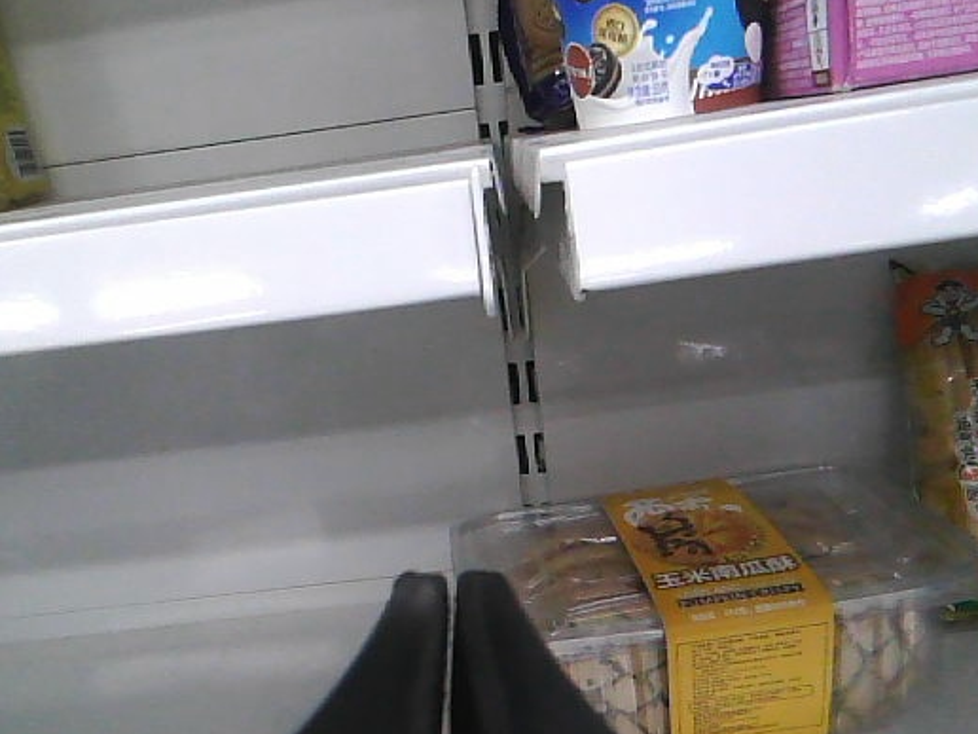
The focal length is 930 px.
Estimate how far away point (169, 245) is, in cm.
26.3
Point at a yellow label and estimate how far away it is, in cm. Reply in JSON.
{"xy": [698, 607], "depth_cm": 43.3}
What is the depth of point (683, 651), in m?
0.430
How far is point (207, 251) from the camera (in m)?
0.263
